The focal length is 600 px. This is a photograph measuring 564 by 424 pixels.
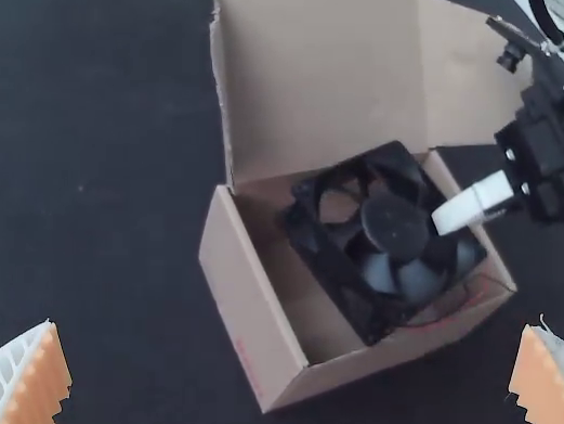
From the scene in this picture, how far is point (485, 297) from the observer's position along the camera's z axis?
15.82 inches

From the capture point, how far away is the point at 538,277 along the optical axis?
527 mm

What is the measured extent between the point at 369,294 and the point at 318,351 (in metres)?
0.113

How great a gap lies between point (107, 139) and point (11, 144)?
8.6cm

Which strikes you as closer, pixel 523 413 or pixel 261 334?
pixel 261 334

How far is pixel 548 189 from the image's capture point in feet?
0.880

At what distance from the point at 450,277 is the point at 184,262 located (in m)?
0.197

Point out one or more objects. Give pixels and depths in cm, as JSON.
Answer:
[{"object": "fan", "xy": [388, 242], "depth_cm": 32.1}, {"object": "box", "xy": [246, 312], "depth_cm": 36.9}]

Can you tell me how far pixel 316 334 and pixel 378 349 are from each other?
0.090 metres

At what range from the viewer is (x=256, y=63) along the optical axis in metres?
0.356

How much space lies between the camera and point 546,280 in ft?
1.734

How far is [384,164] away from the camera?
0.354 m

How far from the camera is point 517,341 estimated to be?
1.568 ft

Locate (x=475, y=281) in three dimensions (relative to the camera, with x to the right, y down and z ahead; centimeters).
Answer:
(13.9, 4.9, 40.8)

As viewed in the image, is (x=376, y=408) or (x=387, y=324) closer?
(x=387, y=324)

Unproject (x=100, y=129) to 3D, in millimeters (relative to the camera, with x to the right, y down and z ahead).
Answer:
(-154, -71, 481)

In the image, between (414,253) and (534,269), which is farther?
(534,269)

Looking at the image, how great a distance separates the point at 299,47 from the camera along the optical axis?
366 mm
